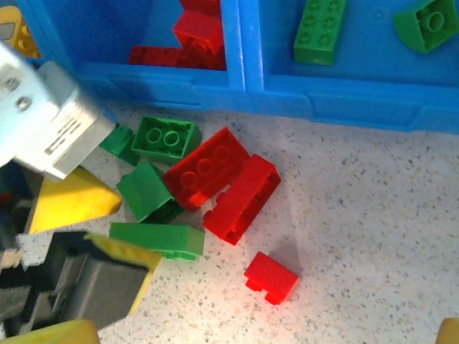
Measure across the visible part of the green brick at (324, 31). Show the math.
True span ≈ 3.3 cm
Endpoints: (299, 26), (338, 35)
Apparent span = √((338 − 299)² + (35 − 26)²) = 40 px
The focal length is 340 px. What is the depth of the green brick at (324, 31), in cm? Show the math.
Distance from the camera = focal length × true span ÷ apparent span = 340 × 3.3 ÷ 40 = 28.1 cm
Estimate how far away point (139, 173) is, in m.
0.258
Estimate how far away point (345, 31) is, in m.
0.282
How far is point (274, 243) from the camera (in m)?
0.256
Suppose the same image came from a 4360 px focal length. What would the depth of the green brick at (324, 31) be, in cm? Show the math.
Distance from the camera = focal length × true span ÷ apparent span = 4360 × 3.3 ÷ 40 = 359.7 cm
